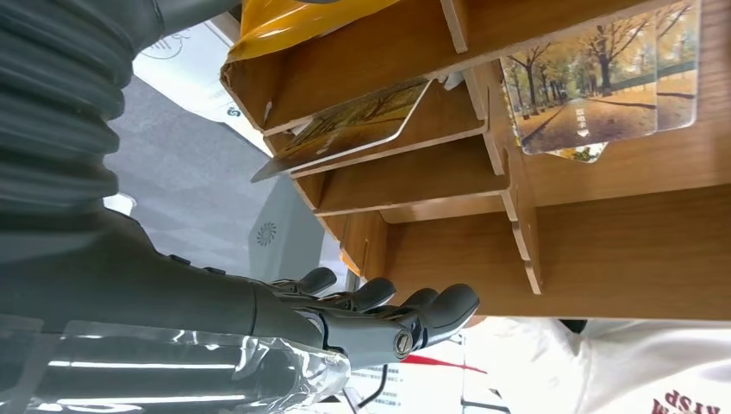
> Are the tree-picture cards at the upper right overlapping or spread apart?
They are overlapping one another.
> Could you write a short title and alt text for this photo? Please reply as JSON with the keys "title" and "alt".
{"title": "Robot Hand Beside a Wooden Organizer", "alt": "A dark grey robotic hand reaches beside a wooden organizer with dividers, where cards printed with autumn trees are placed."}
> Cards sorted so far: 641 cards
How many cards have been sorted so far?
So far, 641 cards have been sorted.
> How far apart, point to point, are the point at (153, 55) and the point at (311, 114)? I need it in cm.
~11.7 cm.
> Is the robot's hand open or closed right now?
The hand looks open, with its fingers extended.
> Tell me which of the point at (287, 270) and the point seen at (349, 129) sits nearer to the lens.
The point seen at (349, 129).
